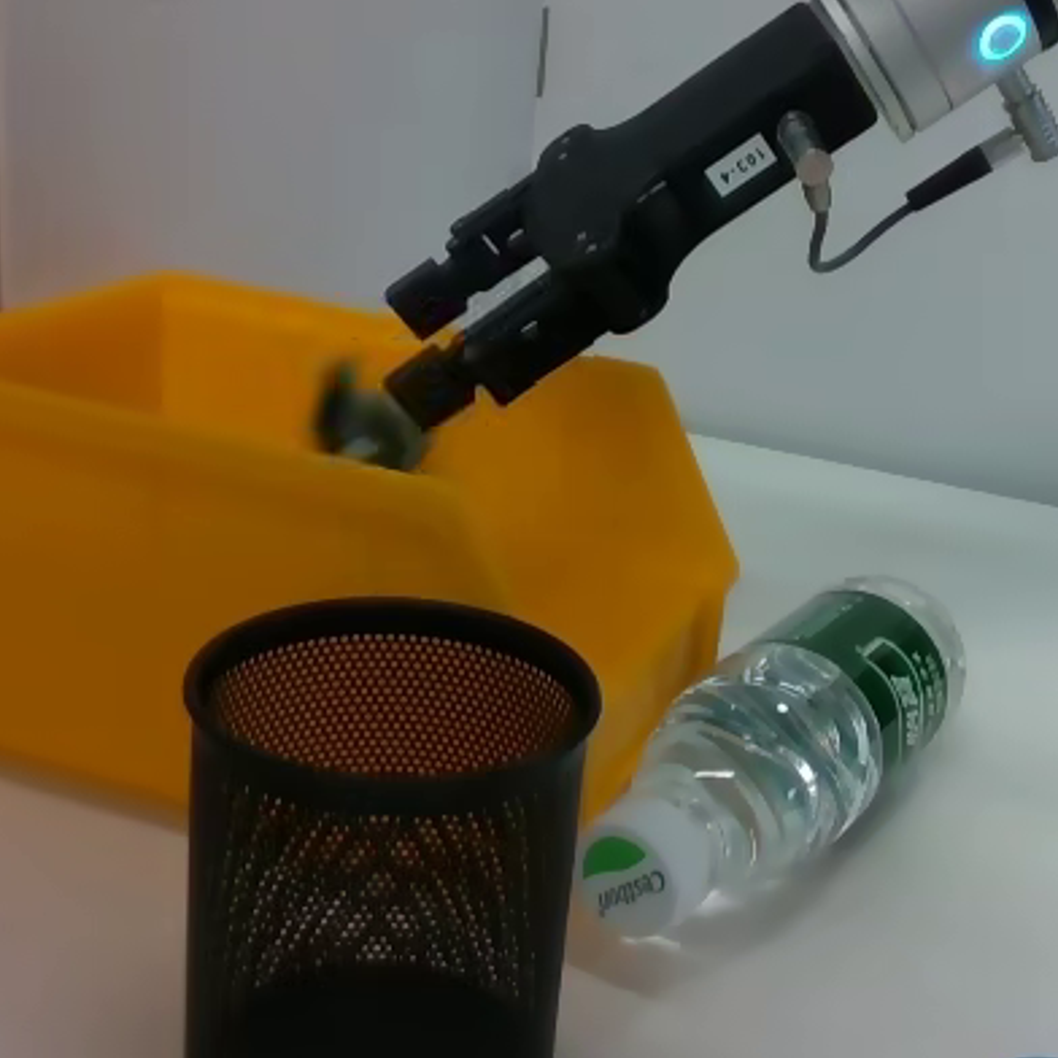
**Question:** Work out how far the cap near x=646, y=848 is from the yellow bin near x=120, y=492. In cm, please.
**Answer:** Best guess: 16.7 cm.

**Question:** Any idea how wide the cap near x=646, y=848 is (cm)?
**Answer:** 3.2 cm

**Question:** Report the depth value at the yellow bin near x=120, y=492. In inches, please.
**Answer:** The yellow bin near x=120, y=492 sits about 17.1 in away.

